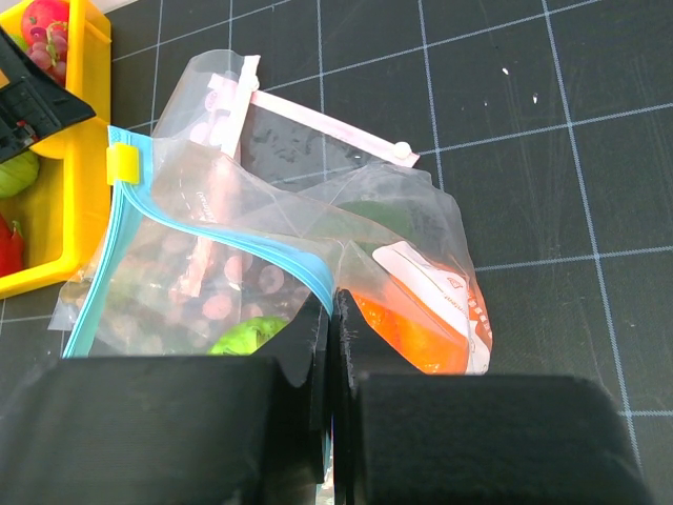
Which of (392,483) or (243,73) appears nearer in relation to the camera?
(392,483)

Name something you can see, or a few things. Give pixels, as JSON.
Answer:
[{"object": "yellow slider", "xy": [123, 162]}]

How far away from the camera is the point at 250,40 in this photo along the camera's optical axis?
1.491 ft

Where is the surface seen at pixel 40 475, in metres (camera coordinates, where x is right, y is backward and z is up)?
(-0.021, -0.029, -0.016)

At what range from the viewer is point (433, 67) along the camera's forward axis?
0.374 metres

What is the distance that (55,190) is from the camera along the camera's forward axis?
1.635 ft

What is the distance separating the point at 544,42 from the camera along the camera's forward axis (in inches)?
13.62

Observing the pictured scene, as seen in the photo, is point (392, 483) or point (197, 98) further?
point (197, 98)

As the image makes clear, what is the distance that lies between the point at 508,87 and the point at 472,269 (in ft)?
0.525

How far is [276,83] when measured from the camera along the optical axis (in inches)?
16.90

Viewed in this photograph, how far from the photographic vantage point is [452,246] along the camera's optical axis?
12.77 inches

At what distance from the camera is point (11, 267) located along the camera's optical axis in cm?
46.0

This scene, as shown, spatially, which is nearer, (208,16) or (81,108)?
(81,108)

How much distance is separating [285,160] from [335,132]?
0.057 m

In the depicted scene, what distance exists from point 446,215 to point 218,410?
321 mm

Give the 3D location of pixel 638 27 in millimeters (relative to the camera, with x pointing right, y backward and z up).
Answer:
(238, -324, 177)

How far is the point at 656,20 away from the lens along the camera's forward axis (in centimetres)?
32.1

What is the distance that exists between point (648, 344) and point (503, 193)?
0.145m
